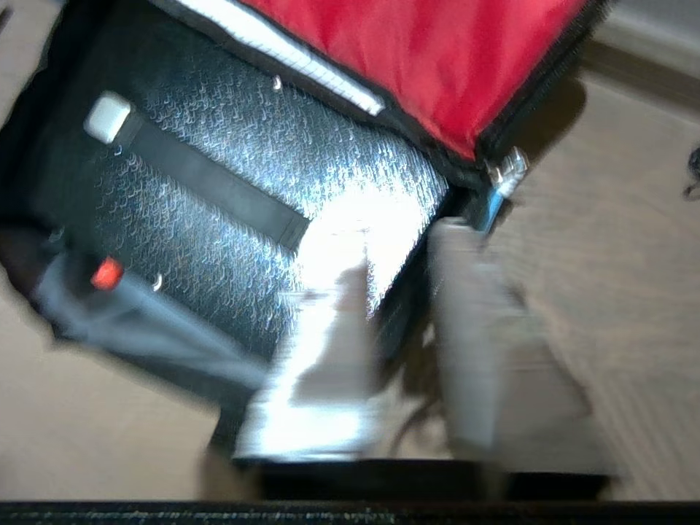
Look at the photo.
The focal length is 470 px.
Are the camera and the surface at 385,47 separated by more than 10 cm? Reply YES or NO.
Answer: YES
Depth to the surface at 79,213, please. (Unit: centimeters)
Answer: ~34.1 cm
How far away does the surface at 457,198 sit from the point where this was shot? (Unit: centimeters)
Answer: ~29.6 cm
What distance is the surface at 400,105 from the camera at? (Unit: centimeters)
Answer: ~28.5 cm
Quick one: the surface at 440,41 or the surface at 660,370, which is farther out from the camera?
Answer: the surface at 660,370
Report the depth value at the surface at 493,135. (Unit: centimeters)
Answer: ~26.6 cm
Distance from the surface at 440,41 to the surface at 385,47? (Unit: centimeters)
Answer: ~3.5 cm
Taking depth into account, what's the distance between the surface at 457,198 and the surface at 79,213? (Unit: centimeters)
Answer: ~26.6 cm
